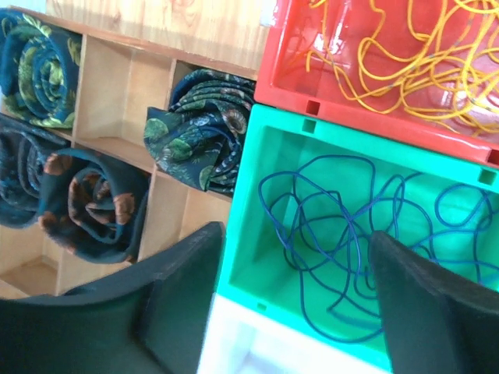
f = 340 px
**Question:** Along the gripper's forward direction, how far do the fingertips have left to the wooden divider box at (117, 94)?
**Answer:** 16.9 centimetres.

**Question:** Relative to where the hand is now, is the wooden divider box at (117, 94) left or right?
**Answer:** Left.

